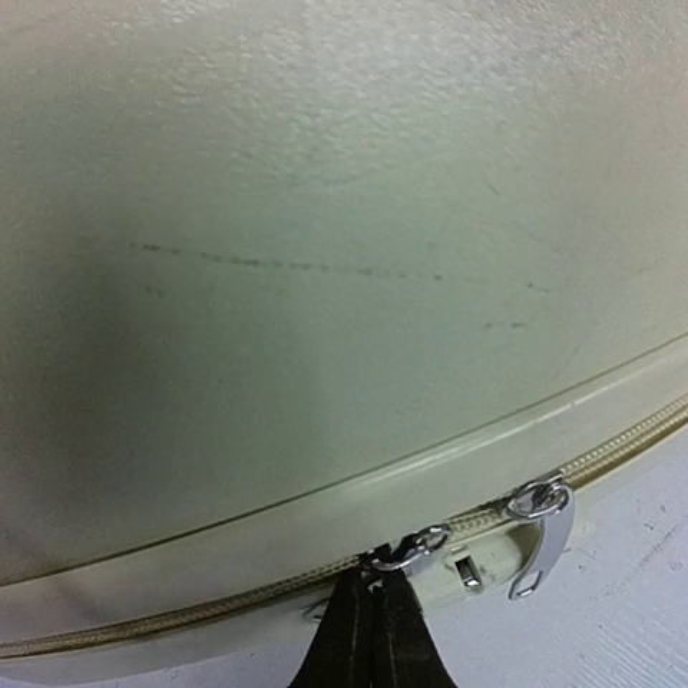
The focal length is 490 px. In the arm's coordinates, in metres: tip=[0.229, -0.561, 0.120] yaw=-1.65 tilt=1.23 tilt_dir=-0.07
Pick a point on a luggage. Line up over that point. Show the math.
Luggage: at (314, 283)
Spot straight below the gripper: (373, 589)
Gap right in the image ≈ -0.004 m
Gap up in the image ≈ 0.008 m
Image right, in the arm's axes = (cos(yaw), sin(yaw)) = (cos(-1.65), sin(-1.65)) = (-0.079, -0.997)
Image up, in the arm's axes = (-sin(yaw), cos(yaw)) = (0.997, -0.079)
Move = gap right × image right + gap up × image up = -0.004 × (-0.079, -0.997) + 0.008 × (0.997, -0.079) = (0.008, 0.003) m
Target = tip + move = (0.229, -0.561) + (0.008, 0.003) = (0.237, -0.558) m
Distance to move = √(0.008² + 0.003²) = 0.009 m
Already lined up (within 0.02 m)? 0.009 < 0.02, so yes
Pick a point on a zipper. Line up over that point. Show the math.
Zipper: at (541, 505)
Spot straight below the gripper: (373, 589)
Gap right in the image ≈ 0.034 m
Gap up in the image ≈ 0.012 m
Image right, in the arm's axes = (cos(yaw), sin(yaw)) = (cos(-1.65), sin(-1.65)) = (-0.079, -0.997)
Image up, in the arm's axes = (-sin(yaw), cos(yaw)) = (0.997, -0.079)
Move = gap right × image right + gap up × image up = 0.034 × (-0.079, -0.997) + 0.012 × (0.997, -0.079) = (0.009, -0.035) m
Target = tip + move = (0.229, -0.561) + (0.009, -0.035) = (0.238, -0.596) m
Distance to move = √(0.009² + (-0.035)²) = 0.036 m
Already lined up (within 0.02 m)? 0.036 ≥ 0.02, so no
